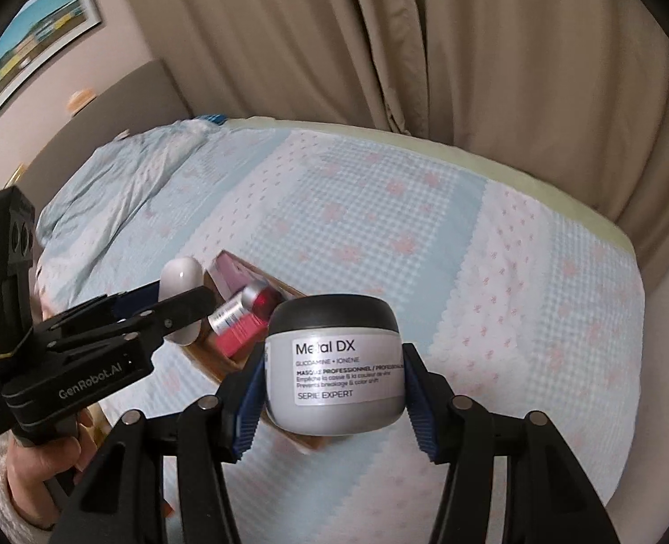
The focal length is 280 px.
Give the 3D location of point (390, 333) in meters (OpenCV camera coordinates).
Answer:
(0.020, 0.022, 0.095)

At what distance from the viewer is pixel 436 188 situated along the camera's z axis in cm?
56.1

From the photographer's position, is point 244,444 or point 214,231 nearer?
point 244,444

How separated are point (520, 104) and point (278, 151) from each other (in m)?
0.677

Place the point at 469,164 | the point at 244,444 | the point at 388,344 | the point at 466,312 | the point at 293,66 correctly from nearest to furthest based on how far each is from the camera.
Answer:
the point at 244,444 → the point at 388,344 → the point at 466,312 → the point at 469,164 → the point at 293,66

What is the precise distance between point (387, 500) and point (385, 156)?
0.712 meters

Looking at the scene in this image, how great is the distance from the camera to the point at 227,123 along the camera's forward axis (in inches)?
38.39

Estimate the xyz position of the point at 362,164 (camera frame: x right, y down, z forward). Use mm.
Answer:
(69, -267, 646)

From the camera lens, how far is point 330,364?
0.082 m

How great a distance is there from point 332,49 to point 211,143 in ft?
1.862

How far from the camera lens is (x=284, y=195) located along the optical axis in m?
0.634

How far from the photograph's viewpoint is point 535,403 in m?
0.307

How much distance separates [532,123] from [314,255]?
616mm

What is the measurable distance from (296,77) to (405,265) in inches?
27.51

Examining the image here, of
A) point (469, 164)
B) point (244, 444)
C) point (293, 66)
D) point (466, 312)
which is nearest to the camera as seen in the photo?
point (244, 444)

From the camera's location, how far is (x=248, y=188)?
67.9cm

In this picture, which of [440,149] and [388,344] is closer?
[388,344]

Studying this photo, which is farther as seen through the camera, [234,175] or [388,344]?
[234,175]

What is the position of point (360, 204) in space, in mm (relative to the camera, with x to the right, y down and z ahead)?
(56, -144, 575)

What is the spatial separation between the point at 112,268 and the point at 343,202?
71.5 centimetres

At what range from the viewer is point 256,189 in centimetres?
67.1

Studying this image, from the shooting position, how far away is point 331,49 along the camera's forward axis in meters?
0.595

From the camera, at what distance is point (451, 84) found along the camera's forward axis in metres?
0.546
